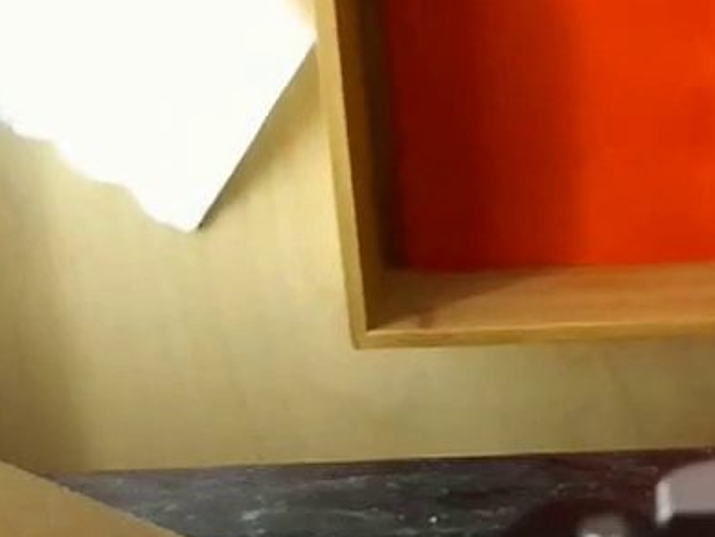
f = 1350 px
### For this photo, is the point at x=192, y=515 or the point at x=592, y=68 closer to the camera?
The point at x=192, y=515

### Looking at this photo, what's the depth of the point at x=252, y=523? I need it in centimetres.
34.5 centimetres

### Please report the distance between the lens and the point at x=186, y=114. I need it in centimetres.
45.1 centimetres

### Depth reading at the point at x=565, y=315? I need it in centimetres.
41.7 centimetres

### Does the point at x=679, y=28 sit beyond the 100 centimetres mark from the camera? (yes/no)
No

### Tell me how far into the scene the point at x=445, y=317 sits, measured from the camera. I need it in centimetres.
42.4 centimetres

